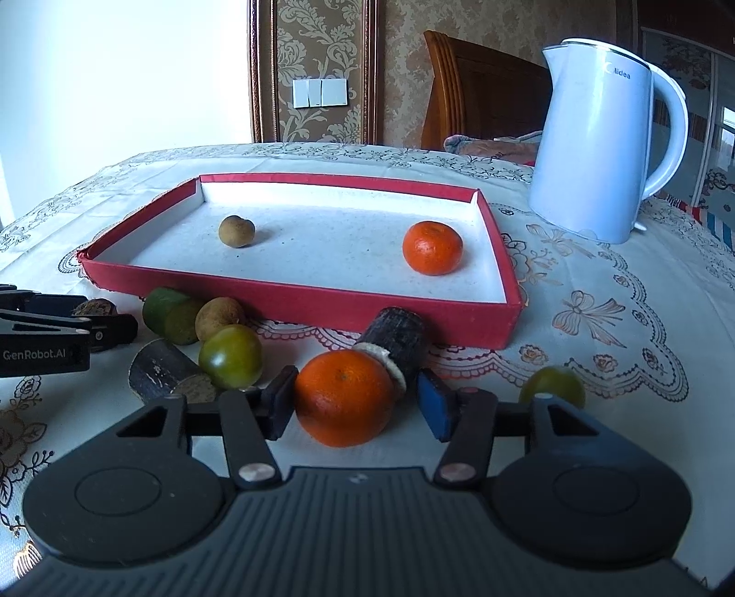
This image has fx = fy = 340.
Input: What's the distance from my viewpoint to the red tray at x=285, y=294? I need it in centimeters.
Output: Depth: 18.4 centimeters.
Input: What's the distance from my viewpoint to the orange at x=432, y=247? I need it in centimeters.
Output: Depth: 23.1 centimeters.
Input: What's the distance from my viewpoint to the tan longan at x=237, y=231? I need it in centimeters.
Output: Depth: 26.7 centimeters.
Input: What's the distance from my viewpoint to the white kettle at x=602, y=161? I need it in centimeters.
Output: Depth: 28.3 centimeters.
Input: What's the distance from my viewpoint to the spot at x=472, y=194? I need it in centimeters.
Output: Depth: 31.4 centimeters.
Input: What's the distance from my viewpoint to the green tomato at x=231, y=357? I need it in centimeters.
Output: Depth: 14.9 centimeters.
